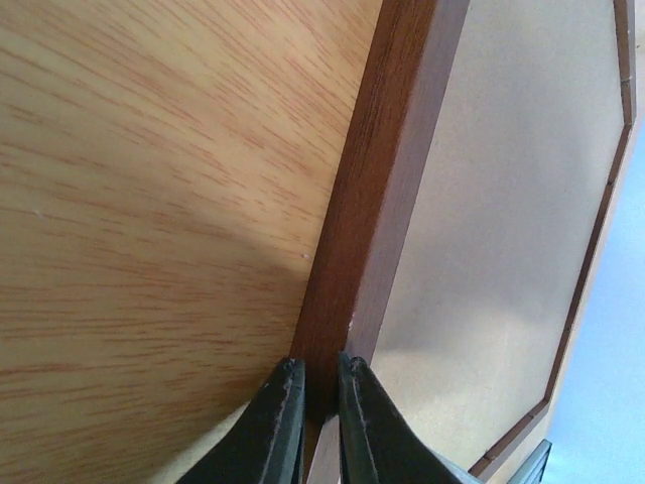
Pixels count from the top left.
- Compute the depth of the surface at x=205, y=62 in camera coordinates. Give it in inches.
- 3 inches
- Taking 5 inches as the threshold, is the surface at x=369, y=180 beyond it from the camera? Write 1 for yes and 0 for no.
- 0
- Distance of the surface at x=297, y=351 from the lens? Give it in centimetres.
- 10 centimetres
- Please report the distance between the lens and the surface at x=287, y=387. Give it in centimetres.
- 8 centimetres
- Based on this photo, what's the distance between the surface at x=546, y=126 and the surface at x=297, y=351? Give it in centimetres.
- 18 centimetres
